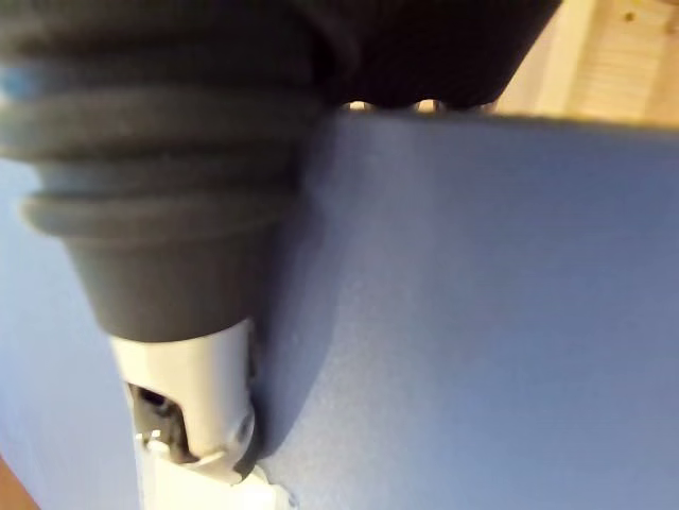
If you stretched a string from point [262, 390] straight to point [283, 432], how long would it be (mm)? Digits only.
19

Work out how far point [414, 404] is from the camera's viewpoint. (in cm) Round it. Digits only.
7

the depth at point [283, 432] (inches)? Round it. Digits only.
4

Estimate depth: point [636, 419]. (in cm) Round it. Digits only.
5

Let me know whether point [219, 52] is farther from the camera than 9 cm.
No

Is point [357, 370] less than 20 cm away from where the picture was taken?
Yes

